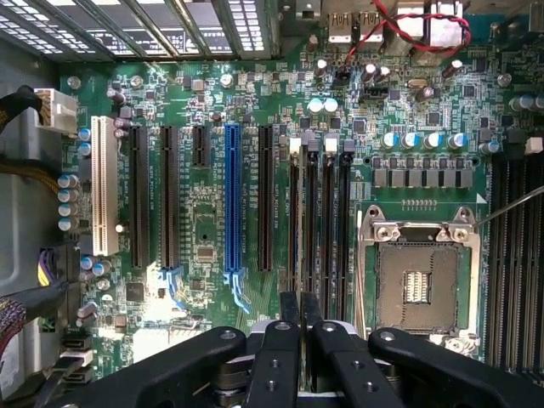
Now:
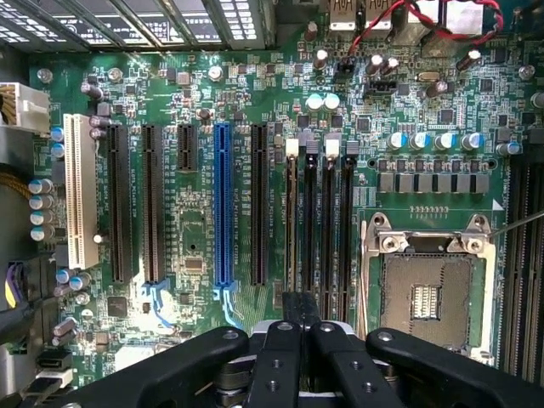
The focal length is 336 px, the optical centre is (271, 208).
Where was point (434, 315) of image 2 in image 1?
[425, 300]
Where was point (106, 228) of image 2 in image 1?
[126, 219]
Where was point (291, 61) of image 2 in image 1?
[295, 70]
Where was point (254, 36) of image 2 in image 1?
[261, 48]
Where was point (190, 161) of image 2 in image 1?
[204, 159]
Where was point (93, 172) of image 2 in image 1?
[115, 169]
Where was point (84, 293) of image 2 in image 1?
[105, 279]
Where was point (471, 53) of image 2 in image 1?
[454, 63]
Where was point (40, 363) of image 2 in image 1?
[64, 343]
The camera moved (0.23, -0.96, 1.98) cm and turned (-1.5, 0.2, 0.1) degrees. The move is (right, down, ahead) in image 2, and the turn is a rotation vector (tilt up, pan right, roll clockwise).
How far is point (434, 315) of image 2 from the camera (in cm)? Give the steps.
Match in image 1: (425, 300)
Lens distortion: small
Without the rotation = (425, 300) rotated by (1.5, -0.2, -0.1) degrees = (423, 290)
Parallax in y = 290 − 315 = -25 px
Pixels from centre = 290 − 208 = 82 px
Depth = (focal length × move down − pixels from centre × move ahead) / parallax = (336 × (-0.96) − 82 × 1.98) / (-25) = (-322.56 − 162.36) / (-25) = -484.92 / (-25) = 19.4 cm
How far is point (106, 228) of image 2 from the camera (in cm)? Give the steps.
Match in image 1: (126, 219)
Lens distortion: small
Without the rotation = (126, 219) rotated by (1.5, -0.2, -0.1) degrees = (125, 210)
Parallax in x = 125 − 106 = 19 px
Pixels from centre = 125 − 271 = -146 px
Depth = (focal length × move right − pixels from centre × move ahead) / parallax = (336 × 0.23 − (-146) × 1.98) / 19 = (77.28 − (-289.08)) / 19 = 366.36 / 19 = 19.3 cm
